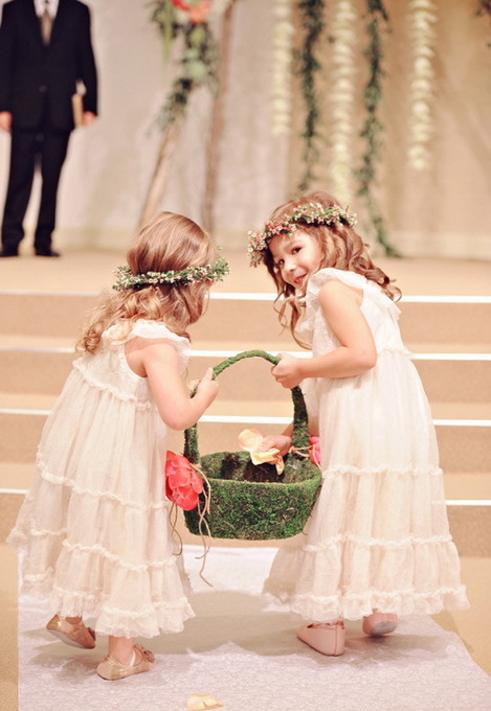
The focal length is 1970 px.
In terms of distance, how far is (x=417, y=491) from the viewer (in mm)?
5711

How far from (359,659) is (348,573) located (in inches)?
11.2

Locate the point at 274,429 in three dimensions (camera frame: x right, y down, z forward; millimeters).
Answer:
(123, 310, 8273)

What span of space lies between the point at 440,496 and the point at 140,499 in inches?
41.0

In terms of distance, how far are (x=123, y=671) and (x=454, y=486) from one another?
2971mm

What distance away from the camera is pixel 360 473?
5.61 m

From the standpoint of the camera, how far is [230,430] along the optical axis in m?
8.24

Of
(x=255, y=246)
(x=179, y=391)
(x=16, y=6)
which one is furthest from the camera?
(x=16, y=6)

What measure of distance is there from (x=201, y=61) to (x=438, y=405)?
5.11 m

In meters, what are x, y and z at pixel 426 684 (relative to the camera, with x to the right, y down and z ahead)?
(0.50, 0.90, 5.39)

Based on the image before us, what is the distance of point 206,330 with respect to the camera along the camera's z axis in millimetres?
9562

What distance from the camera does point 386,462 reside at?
18.5 ft

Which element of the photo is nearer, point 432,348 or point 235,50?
point 432,348

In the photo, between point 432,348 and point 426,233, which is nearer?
point 432,348

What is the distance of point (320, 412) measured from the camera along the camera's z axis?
19.1 ft

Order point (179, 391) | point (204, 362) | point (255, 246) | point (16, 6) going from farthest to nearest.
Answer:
1. point (16, 6)
2. point (204, 362)
3. point (255, 246)
4. point (179, 391)

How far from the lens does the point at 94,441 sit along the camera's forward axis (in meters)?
5.31

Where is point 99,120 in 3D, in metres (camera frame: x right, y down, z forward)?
(-1.09, -1.76, 14.72)

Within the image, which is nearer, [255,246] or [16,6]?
[255,246]

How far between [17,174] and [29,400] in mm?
4409

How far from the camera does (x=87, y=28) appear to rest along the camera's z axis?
12844mm

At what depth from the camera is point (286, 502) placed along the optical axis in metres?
5.21

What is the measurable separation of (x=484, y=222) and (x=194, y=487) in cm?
993
